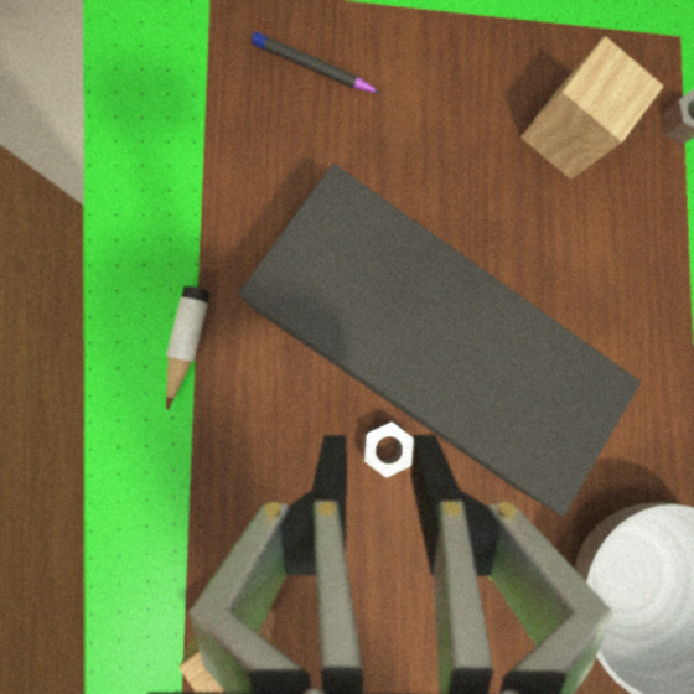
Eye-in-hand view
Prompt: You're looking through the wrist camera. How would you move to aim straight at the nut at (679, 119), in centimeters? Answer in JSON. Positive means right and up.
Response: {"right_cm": 25.2, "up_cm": 13.9}

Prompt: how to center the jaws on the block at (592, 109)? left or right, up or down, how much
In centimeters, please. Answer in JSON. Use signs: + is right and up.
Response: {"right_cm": 15.1, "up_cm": 13.9}

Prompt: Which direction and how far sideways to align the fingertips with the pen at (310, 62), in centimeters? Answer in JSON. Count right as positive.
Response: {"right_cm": -4.2}

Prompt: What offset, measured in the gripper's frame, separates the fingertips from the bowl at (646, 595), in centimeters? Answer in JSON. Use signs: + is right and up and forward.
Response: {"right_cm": 21.4, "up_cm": -19.4, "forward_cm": 7.8}

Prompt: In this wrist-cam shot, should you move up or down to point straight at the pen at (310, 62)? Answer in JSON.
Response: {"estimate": "up"}

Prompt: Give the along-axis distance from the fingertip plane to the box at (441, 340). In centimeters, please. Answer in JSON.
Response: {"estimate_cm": 10.1}

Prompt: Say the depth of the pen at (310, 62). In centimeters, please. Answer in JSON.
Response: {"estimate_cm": 29.1}

